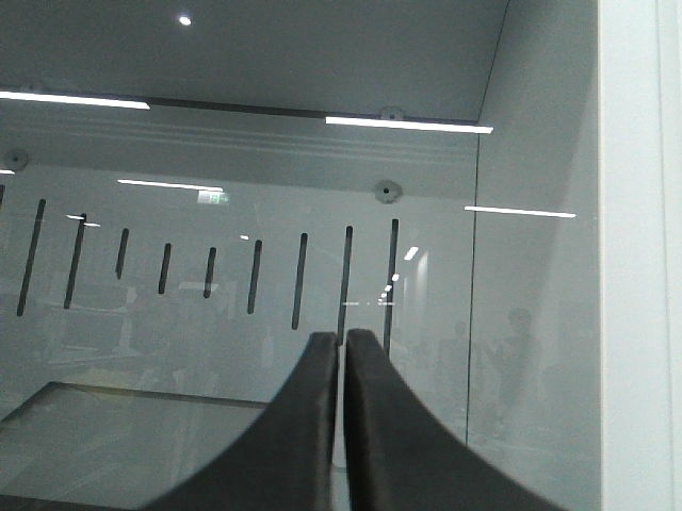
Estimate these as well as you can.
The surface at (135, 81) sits 1218 millimeters from the camera.
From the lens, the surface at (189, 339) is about 1122 millimeters away.
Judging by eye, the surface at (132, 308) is 1133 millimeters from the camera.
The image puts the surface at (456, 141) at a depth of 1117 millimeters.
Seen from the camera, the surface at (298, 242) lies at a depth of 1156 millimeters.
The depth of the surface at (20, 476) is 1106 millimeters.
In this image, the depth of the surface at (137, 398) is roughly 1127 millimeters.
